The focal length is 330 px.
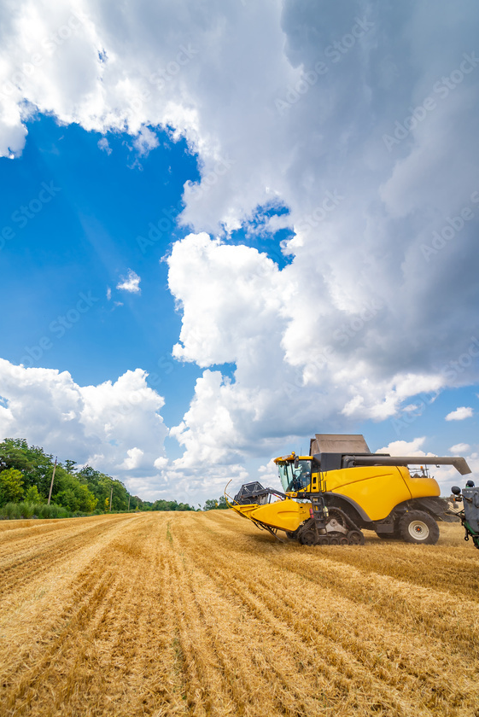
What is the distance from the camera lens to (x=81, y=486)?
50206 millimetres

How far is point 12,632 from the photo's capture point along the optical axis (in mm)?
3343

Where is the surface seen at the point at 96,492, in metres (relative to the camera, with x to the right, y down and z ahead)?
(-31.37, 30.61, 68.50)

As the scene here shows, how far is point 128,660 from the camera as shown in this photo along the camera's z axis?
294 cm

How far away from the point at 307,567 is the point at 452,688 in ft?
14.1

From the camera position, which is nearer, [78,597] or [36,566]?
[78,597]

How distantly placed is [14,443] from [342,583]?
55.0 metres

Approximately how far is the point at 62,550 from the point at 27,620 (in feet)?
19.9

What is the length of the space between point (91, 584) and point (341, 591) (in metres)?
4.18

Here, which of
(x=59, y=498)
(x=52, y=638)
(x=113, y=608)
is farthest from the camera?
(x=59, y=498)

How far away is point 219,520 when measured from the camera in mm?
21740

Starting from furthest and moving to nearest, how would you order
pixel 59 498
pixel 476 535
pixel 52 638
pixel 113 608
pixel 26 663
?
pixel 59 498
pixel 476 535
pixel 113 608
pixel 52 638
pixel 26 663

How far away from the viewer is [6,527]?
14835 mm

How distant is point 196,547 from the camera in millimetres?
9344

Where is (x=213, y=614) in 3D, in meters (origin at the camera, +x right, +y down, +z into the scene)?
(-0.34, 3.47, 4.05)

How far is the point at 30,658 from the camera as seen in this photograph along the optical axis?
9.28ft

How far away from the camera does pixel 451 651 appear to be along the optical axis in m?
3.15

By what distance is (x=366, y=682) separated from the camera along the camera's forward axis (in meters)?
2.63

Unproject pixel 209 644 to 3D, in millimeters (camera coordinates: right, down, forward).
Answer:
(-320, 3103, 3217)

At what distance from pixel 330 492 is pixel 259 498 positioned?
108 inches

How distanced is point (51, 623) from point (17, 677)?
1.07 metres

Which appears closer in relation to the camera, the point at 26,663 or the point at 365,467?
the point at 26,663

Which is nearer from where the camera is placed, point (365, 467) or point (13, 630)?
point (13, 630)
